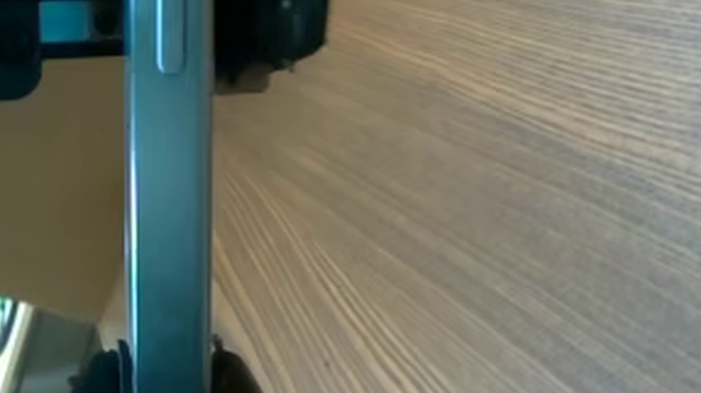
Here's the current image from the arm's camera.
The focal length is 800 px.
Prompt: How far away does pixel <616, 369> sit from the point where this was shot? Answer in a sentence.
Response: Pixel <616, 369> sits 30.8 cm from the camera.

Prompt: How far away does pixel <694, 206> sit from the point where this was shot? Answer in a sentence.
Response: Pixel <694, 206> sits 29.4 cm from the camera.

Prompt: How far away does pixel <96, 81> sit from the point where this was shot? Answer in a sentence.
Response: Pixel <96, 81> sits 79.6 cm from the camera.

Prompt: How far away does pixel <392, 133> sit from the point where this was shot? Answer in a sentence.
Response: Pixel <392, 133> sits 45.6 cm from the camera.

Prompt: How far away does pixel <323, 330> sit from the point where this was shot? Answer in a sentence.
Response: Pixel <323, 330> sits 47.6 cm from the camera.

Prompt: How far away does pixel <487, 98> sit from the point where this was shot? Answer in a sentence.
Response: Pixel <487, 98> sits 39.3 cm from the camera.

